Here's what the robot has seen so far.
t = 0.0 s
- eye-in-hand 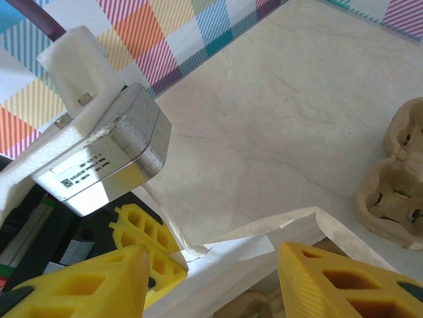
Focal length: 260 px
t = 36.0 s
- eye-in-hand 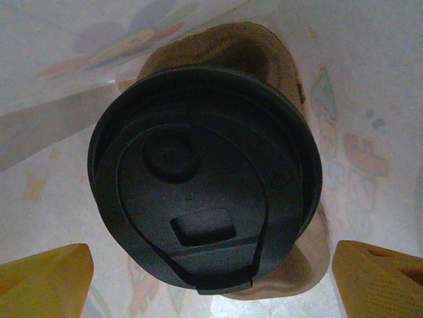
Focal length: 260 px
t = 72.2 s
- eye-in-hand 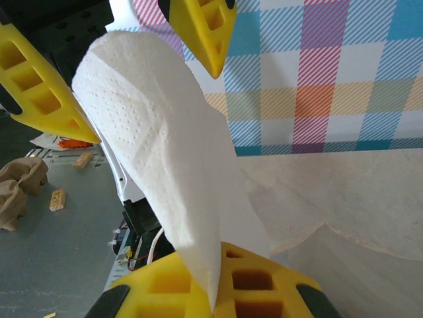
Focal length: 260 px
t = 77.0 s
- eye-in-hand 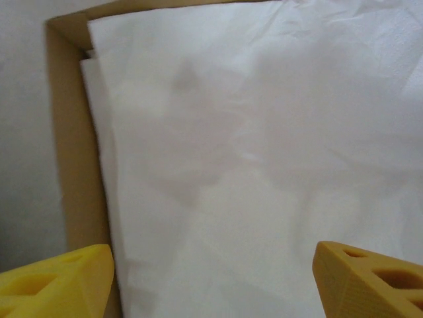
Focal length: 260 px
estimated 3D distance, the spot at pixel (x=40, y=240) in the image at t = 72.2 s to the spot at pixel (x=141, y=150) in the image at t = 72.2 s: 0.66 meters.
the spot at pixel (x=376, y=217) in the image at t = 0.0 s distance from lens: 0.34 meters.
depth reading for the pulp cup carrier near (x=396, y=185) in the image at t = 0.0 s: 0.37 meters.
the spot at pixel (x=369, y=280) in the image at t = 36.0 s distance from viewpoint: 0.07 meters.
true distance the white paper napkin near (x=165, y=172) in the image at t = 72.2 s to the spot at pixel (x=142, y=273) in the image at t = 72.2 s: 0.03 meters.
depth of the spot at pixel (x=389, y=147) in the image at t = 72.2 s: 0.72 meters.
